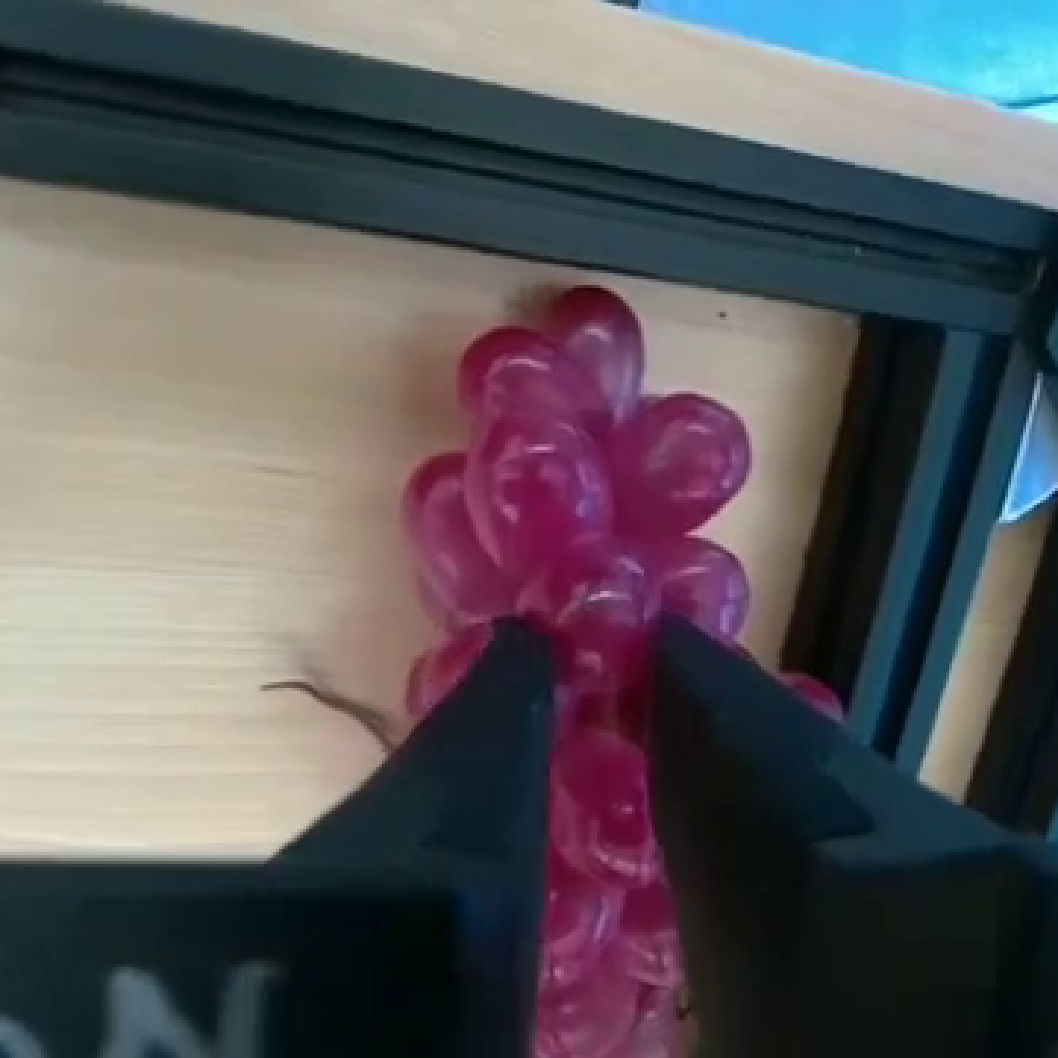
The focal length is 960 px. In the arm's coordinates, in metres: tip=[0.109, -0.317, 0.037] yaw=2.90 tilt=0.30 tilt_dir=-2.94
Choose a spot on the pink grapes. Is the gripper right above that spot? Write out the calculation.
Pink grapes: pixel (574, 559)
Where the gripper would land: (567, 694)
Error right in the image ≈ 0.003 m
Error up in the image ≈ 0.014 m
Image right, in the arm's axes = (cos(yaw), sin(yaw)) = (cos(2.90), sin(2.90)) = (-0.971, 0.239)
Image up, in the arm's axes = (-sin(yaw), cos(yaw)) = (-0.239, -0.971)
Move = error right · image right + error up · image up = 0.003 · (-0.971, 0.239) + 0.014 · (-0.239, -0.971) = (-0.006, -0.013) m
New position = tip + move = (0.109, -0.317) + (-0.006, -0.013) = (0.103, -0.330) m
Length of the move = √((-0.006)² + (-0.013)²) = 0.014 m
Lined up (within 0.02 m)? 0.014 < 0.02, so yes
